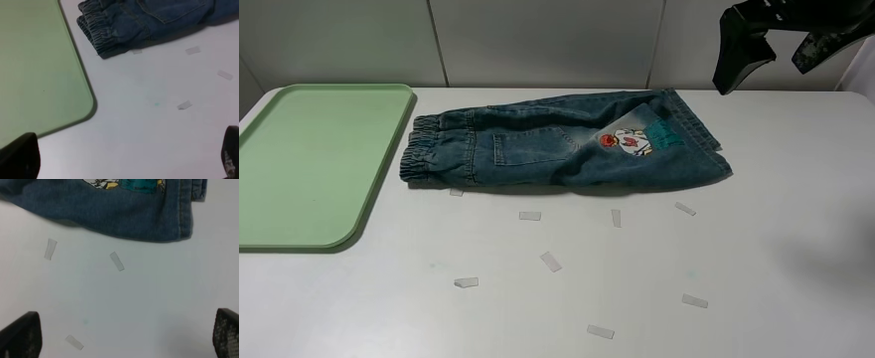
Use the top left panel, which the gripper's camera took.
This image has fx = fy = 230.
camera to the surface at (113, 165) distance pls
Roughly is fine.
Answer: 38 centimetres.
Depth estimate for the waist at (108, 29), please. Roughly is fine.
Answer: 45 centimetres.
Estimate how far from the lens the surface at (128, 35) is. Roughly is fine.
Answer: 44 centimetres.
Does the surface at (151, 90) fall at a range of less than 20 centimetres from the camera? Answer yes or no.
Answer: No.
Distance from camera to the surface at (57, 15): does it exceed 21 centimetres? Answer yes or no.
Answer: Yes.
